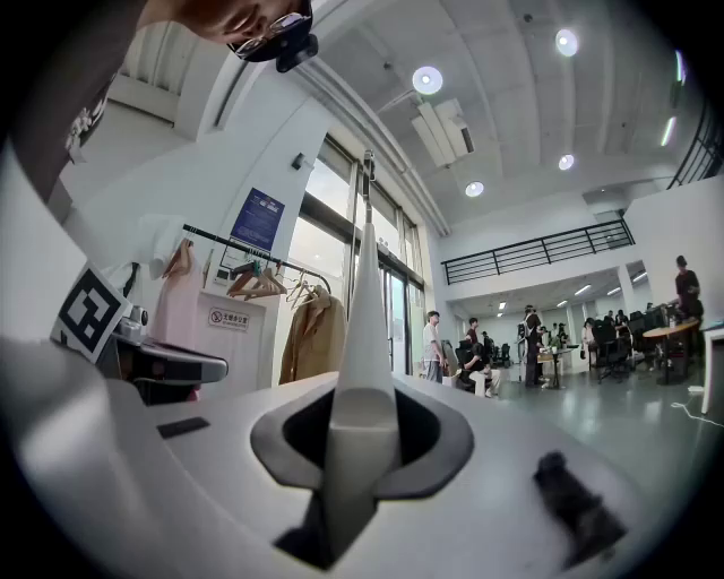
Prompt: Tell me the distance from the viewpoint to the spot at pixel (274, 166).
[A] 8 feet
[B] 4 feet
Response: [B] 4 feet

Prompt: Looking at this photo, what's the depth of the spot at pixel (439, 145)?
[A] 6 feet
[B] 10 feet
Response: [B] 10 feet

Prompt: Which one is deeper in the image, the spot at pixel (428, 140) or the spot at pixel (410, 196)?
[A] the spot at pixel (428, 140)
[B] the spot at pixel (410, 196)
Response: [B] the spot at pixel (410, 196)

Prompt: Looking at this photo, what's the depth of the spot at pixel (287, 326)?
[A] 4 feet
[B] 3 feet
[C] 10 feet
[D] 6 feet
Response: [A] 4 feet

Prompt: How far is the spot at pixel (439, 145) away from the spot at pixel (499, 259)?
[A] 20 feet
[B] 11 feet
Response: [B] 11 feet

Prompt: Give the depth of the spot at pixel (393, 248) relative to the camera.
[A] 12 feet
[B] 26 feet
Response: [A] 12 feet

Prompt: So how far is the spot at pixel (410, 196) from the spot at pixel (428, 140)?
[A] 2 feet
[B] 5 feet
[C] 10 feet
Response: [B] 5 feet

